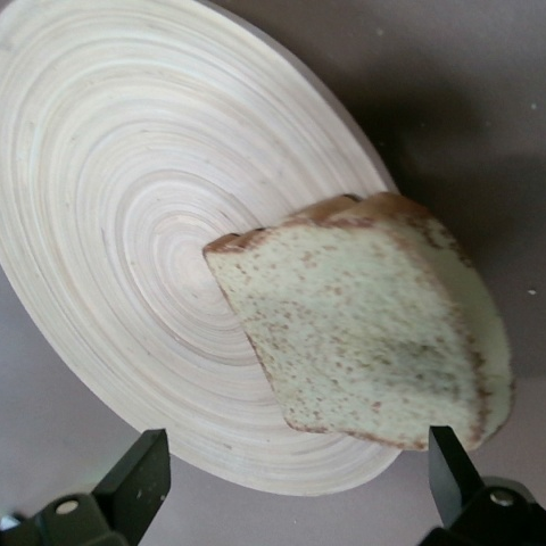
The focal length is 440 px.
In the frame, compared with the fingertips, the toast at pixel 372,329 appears higher.
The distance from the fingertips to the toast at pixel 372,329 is 4.9 centimeters.
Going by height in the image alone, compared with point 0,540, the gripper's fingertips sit higher.
